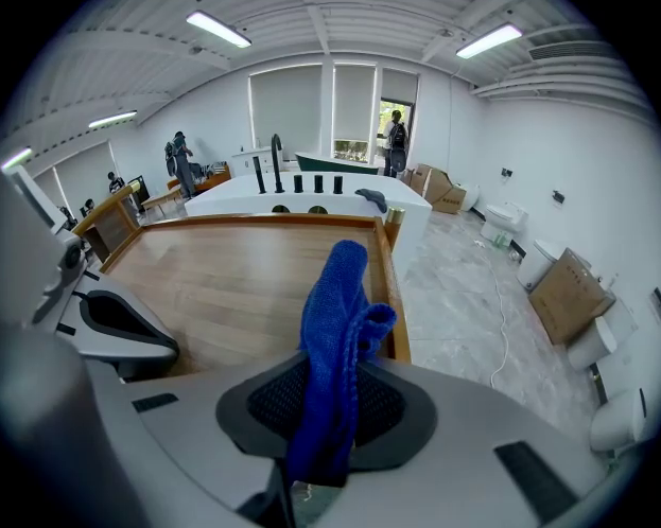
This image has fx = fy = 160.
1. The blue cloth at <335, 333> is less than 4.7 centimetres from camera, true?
No
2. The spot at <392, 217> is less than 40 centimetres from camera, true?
Yes
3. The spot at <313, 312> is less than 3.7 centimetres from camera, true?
No
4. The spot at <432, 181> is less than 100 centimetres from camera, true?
No
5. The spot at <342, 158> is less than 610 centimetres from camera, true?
Yes
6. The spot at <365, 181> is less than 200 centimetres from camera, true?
Yes
